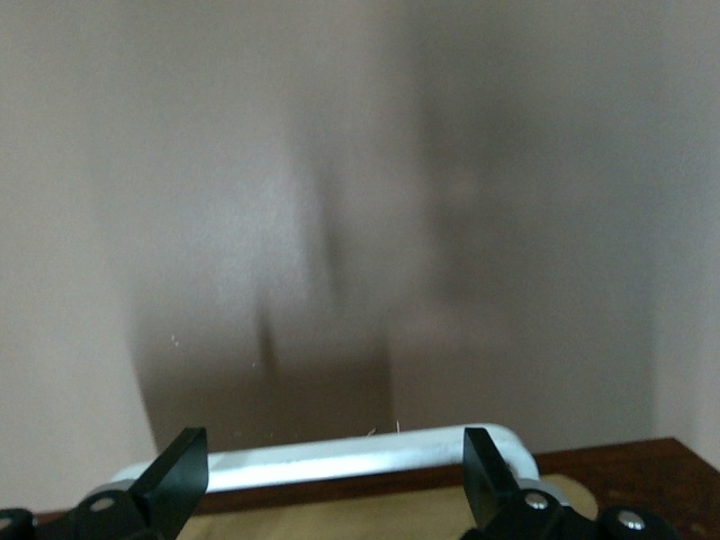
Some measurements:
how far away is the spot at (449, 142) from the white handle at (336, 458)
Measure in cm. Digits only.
19.6
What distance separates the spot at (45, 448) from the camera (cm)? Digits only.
31.4
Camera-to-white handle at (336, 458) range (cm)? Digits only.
16.6
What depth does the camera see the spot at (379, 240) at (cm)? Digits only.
28.3
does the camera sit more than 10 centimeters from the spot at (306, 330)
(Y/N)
Y
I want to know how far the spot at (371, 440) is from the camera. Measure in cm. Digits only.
17.6
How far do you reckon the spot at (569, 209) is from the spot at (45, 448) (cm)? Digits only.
40.2
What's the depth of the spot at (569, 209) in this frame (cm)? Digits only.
27.9
